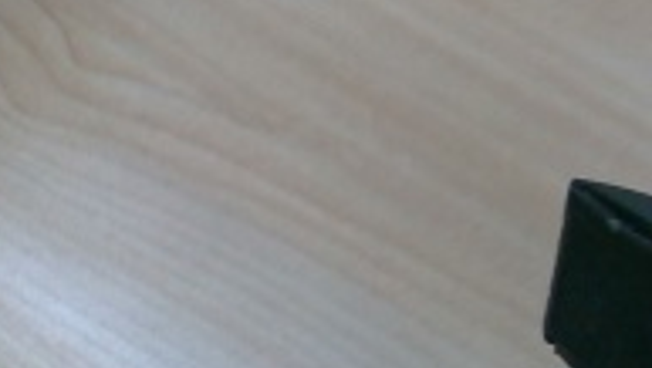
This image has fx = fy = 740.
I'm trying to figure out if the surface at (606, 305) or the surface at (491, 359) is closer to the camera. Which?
the surface at (606, 305)
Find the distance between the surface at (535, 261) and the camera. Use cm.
about 21.5 cm
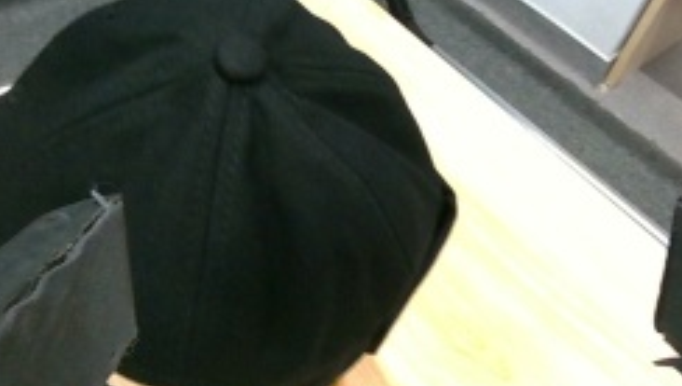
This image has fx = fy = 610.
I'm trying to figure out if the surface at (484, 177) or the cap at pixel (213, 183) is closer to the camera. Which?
the cap at pixel (213, 183)
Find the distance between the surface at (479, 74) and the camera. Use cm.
about 151.5 cm
